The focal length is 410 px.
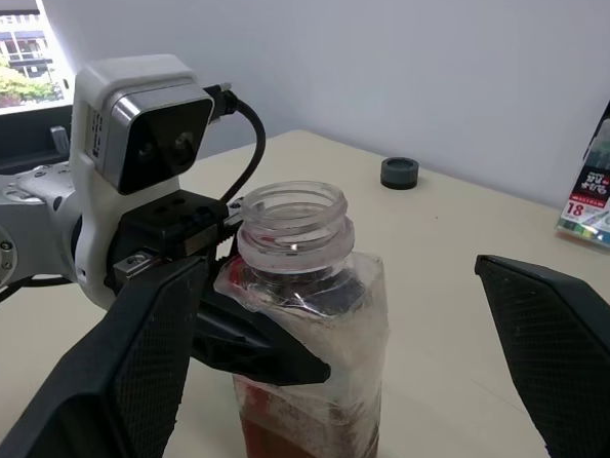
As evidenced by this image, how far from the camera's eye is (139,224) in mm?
160

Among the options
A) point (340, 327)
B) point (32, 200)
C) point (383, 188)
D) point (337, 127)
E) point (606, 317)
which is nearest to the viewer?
point (606, 317)

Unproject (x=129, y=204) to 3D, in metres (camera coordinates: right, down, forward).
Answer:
(-0.073, -0.010, 0.167)

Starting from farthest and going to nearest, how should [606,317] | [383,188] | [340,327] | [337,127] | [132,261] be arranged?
[337,127] > [383,188] > [132,261] > [340,327] > [606,317]

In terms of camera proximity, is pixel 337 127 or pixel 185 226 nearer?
pixel 185 226

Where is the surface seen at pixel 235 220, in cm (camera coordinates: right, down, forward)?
(-3.1, -0.4, 17.9)

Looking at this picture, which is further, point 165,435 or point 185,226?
point 185,226

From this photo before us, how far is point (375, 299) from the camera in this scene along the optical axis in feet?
0.429

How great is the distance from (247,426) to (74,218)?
0.127 metres

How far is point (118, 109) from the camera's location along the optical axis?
13.1 centimetres

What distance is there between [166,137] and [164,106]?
0.048ft

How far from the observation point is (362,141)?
0.815 metres

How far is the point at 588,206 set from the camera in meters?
0.508

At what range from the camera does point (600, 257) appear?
50.0cm

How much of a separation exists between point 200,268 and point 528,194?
0.656m

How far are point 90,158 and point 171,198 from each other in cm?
4.0

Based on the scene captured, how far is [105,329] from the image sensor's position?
0.217 feet

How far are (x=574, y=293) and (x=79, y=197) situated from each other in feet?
0.537

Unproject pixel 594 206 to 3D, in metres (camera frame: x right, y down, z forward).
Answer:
(0.364, -0.028, 0.505)

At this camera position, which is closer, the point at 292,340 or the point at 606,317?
the point at 606,317

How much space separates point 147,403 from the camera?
0.067 metres

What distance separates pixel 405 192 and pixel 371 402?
52.8cm

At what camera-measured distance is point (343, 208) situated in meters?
0.125
